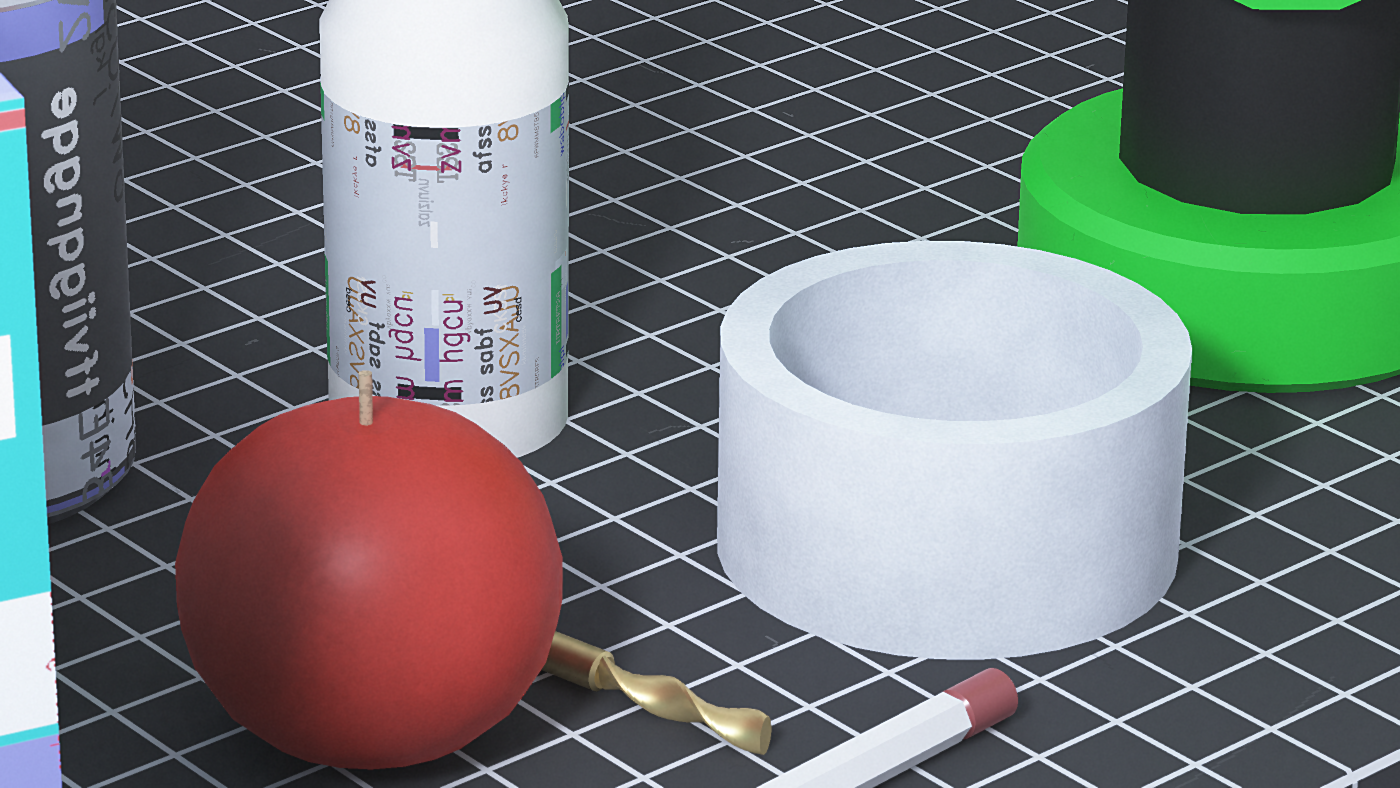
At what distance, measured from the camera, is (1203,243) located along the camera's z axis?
1.025 m

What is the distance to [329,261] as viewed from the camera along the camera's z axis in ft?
3.270

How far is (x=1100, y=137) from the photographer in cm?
107.7

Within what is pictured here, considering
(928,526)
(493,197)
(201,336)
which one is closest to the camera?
(928,526)

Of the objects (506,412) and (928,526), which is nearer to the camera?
(928,526)

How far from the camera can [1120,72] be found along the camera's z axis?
3.954 feet

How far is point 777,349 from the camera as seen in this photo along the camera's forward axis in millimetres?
964

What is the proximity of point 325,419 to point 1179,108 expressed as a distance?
25.2cm

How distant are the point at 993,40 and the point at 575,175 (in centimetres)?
14.1

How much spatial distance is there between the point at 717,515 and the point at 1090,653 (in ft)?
0.291

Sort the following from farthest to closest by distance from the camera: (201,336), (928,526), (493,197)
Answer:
(201,336)
(493,197)
(928,526)

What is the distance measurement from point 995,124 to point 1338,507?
0.215 metres

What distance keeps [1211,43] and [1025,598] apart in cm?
16.3

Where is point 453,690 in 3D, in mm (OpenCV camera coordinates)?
(-45, 54, 858)

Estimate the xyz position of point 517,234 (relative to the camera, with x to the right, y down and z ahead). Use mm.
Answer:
(-38, -34, 981)

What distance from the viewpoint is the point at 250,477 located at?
862 millimetres

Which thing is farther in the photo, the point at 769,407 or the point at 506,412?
the point at 506,412

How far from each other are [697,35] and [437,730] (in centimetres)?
39.6

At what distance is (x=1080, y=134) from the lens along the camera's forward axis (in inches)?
42.46

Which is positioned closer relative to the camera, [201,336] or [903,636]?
[903,636]

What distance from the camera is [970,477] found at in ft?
2.985

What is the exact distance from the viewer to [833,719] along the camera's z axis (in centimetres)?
90.6

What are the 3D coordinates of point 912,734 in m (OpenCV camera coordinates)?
(0.040, 0.065, 0.885)
